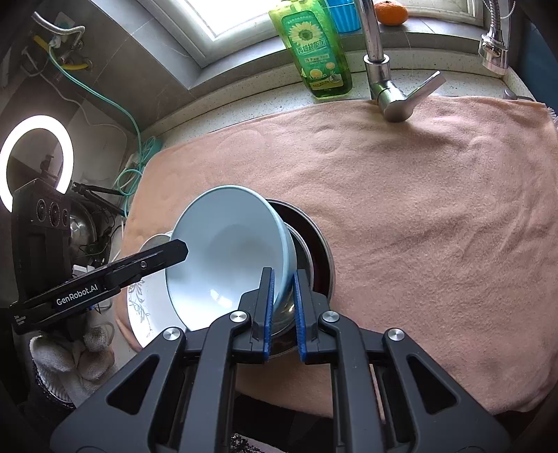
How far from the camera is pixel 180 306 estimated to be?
0.151 m

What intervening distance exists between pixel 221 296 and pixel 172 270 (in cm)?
4.8

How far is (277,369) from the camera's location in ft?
0.678

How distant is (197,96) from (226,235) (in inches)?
19.53

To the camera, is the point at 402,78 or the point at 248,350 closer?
the point at 248,350

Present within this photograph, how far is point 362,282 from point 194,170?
0.349 meters

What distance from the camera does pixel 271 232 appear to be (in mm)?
147

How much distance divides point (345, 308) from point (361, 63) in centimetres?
43.8

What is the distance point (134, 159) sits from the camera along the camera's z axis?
21.27 inches

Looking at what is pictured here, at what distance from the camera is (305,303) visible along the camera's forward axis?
0.090 meters

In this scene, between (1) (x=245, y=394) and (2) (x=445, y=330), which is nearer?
(2) (x=445, y=330)

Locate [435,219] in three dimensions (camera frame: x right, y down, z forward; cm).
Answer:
(16.6, -0.1, 18.7)

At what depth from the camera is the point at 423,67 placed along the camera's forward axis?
10.99 inches

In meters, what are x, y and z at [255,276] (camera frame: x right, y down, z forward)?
(-0.020, 0.043, 0.161)

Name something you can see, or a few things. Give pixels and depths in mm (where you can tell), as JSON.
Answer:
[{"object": "green dish soap bottle", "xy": [316, 45], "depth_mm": 248}, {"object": "light blue bowl", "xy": [227, 244], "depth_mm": 174}, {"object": "chrome faucet", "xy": [384, 80], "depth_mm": 226}, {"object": "steel bowl", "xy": [317, 251], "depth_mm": 166}, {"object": "ring light", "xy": [37, 160]}]

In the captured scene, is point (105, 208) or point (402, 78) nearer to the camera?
point (402, 78)

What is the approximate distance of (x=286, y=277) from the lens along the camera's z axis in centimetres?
11.6

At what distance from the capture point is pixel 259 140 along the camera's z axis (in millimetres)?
334
